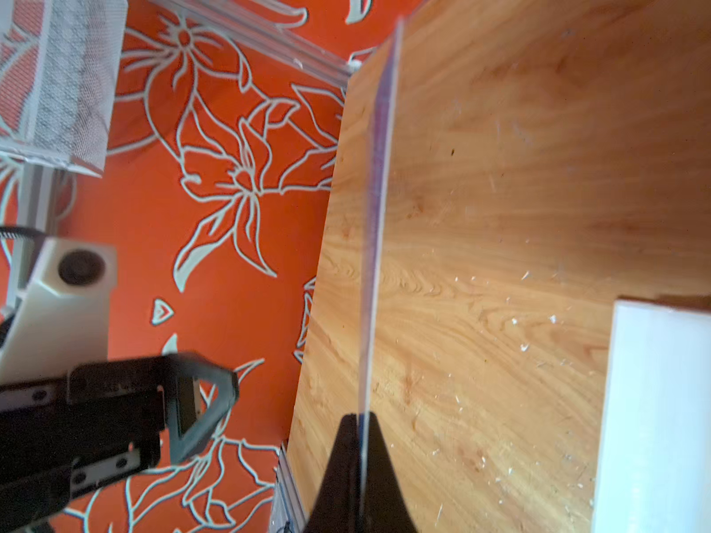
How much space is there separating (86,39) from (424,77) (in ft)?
1.55

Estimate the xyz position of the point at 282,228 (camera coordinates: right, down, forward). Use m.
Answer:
(-0.151, -0.074, 0.624)

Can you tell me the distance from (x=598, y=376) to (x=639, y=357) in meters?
0.02

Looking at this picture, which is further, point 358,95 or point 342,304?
point 358,95

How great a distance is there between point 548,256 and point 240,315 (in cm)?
55.0

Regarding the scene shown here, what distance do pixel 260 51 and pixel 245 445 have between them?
743mm

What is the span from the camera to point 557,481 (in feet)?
0.59

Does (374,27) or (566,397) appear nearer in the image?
(566,397)

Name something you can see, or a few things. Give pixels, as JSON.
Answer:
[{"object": "card", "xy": [377, 207]}]

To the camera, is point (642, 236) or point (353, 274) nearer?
point (642, 236)

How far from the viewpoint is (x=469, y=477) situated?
0.765 ft

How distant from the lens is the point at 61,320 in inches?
7.01

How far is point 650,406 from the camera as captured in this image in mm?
142

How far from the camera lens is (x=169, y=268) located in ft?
1.78

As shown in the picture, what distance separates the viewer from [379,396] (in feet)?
1.17

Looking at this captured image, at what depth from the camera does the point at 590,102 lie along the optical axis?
0.19 metres

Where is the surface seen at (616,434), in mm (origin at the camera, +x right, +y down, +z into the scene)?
(135, 81, 153)

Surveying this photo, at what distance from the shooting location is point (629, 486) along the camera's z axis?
0.479 feet
